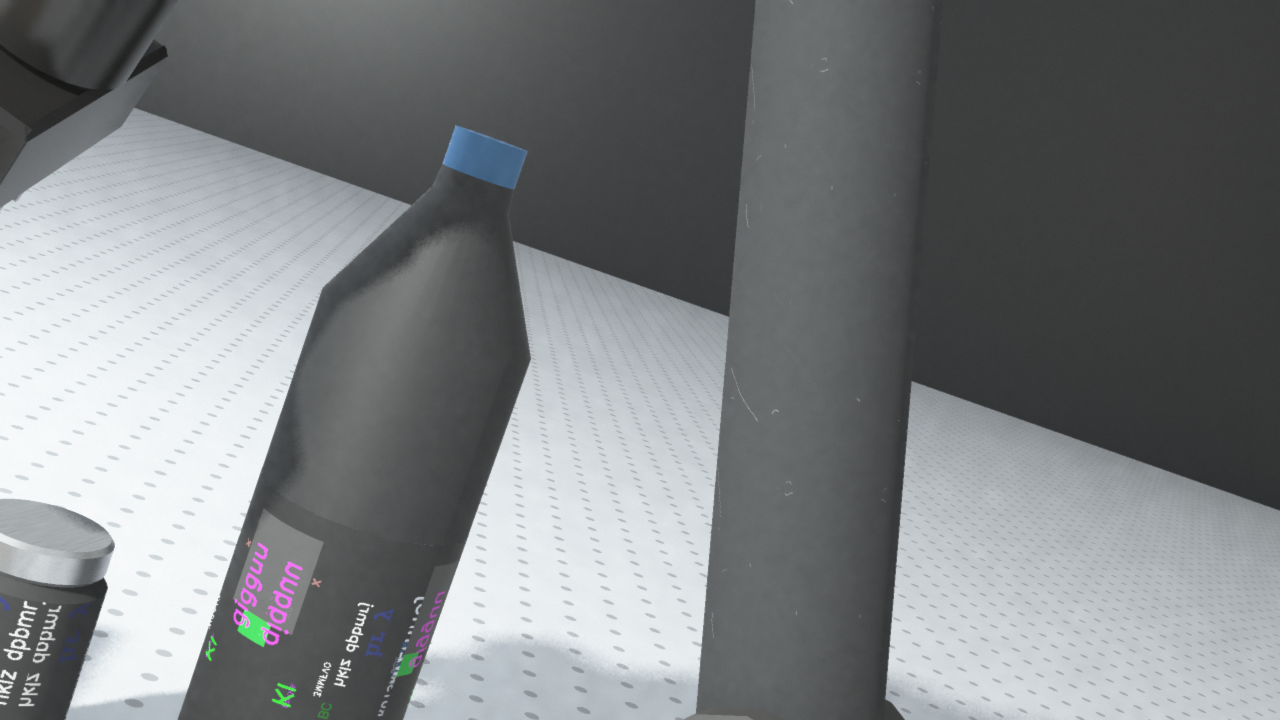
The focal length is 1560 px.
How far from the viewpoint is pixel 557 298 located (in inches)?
120.41

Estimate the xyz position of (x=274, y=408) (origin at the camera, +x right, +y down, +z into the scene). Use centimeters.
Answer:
(-32.7, 4.3, 139.3)

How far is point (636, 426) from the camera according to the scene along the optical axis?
1.965 m

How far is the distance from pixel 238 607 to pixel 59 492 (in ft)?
1.409

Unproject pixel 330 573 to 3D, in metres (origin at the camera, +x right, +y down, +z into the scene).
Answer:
(-0.118, 0.082, 0.595)

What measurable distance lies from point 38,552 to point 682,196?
3.459 meters

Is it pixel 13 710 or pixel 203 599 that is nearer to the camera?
pixel 13 710

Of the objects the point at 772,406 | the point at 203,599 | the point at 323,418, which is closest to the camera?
the point at 772,406

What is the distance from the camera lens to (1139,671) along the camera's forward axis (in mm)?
1609

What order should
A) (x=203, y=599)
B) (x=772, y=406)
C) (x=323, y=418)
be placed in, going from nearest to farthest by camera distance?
(x=772, y=406) → (x=323, y=418) → (x=203, y=599)

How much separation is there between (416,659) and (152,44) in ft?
0.851

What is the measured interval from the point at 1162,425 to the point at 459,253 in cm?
392.2

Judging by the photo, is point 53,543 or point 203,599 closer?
point 53,543

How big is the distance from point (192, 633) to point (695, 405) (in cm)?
151.5

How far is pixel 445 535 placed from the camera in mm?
612

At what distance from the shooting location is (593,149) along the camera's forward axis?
3958 mm

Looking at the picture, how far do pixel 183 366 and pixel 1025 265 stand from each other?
3.058 m

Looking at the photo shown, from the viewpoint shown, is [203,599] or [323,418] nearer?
[323,418]

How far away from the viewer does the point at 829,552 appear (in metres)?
0.356

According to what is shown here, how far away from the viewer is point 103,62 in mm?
483

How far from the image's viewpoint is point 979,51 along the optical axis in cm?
400.6

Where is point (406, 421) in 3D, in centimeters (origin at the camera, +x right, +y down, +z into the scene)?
(-8.8, 2.3, 58.8)

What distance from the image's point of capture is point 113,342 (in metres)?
1.419
